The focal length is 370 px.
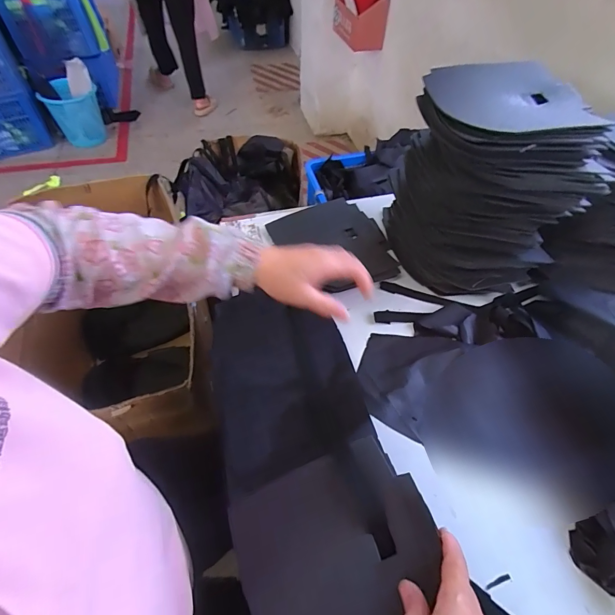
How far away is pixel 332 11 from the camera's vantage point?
5.516 feet

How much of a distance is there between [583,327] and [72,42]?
262.0cm

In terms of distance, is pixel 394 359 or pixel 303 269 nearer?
pixel 303 269

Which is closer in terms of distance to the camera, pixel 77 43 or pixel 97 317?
pixel 97 317

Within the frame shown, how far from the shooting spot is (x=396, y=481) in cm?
39.2

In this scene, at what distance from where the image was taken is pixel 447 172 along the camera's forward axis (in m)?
0.497

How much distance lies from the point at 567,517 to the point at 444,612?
274mm

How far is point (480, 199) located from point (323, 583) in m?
0.483

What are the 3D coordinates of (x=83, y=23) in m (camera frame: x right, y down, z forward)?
(-1.158, -1.487, 1.882)

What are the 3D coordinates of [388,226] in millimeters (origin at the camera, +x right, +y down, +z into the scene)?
(165, -166, 717)

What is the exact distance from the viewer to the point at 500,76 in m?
0.496

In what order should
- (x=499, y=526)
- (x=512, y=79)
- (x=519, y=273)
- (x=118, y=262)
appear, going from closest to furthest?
(x=118, y=262), (x=499, y=526), (x=512, y=79), (x=519, y=273)

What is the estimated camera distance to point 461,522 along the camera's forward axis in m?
0.448

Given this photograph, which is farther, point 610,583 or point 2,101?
point 2,101

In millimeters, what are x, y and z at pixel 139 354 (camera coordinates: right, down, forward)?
(-583, 159, 1335)

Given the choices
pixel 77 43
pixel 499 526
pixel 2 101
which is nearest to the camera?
pixel 499 526

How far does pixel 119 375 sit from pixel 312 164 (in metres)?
0.964

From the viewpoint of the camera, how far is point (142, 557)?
0.324 metres

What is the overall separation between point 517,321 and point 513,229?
0.143 meters

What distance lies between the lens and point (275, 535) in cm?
40.8

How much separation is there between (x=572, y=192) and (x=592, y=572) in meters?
0.445

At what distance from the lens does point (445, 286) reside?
24.22 inches

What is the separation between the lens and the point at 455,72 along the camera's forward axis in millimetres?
521
